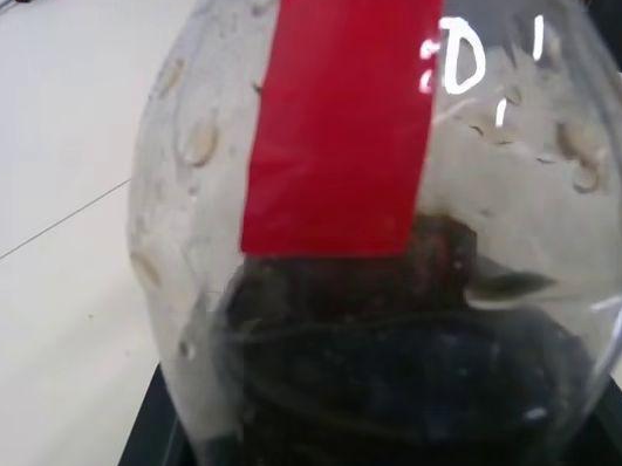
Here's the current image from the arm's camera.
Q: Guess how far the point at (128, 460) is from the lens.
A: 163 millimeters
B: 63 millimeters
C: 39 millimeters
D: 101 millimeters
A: B
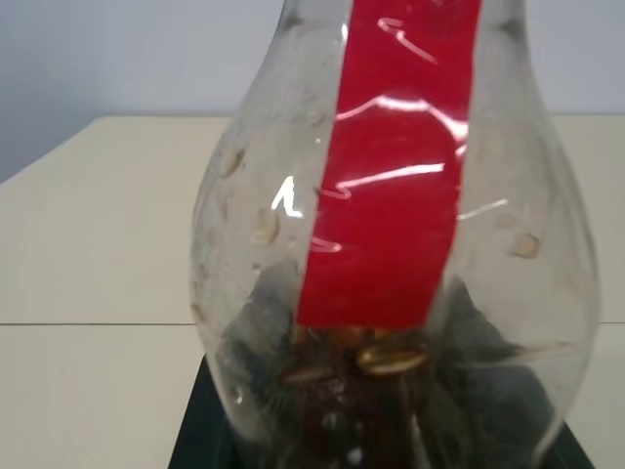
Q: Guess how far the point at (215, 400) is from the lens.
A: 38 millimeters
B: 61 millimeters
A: B
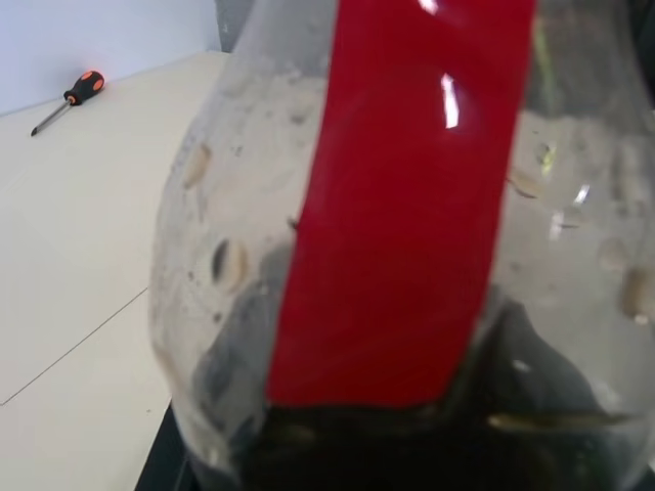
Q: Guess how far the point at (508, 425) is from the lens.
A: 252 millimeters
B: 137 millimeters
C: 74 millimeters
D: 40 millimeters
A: C
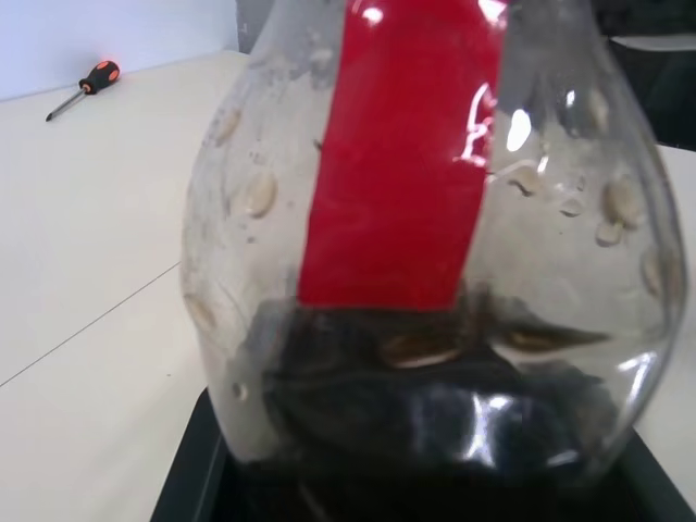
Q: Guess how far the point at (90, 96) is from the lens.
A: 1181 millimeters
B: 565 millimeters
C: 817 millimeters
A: B
